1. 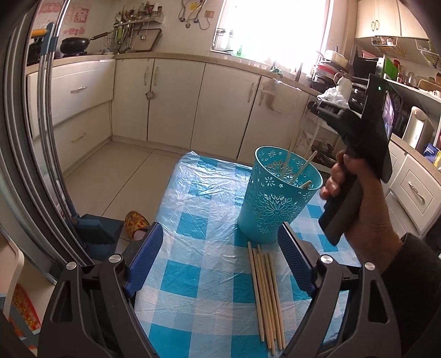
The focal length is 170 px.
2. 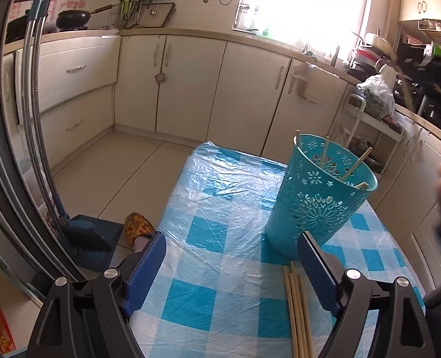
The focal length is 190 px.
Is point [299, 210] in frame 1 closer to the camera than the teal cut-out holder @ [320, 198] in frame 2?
No.
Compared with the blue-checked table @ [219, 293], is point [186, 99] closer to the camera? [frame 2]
No.
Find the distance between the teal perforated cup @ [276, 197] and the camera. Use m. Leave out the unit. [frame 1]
0.241
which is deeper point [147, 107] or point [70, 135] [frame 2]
point [147, 107]
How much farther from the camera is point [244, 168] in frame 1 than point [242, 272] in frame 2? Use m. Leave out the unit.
0.285
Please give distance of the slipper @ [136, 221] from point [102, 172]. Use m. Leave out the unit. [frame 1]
0.584
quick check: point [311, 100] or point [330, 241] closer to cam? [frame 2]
point [330, 241]
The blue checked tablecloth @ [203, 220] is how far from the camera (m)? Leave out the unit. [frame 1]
0.336
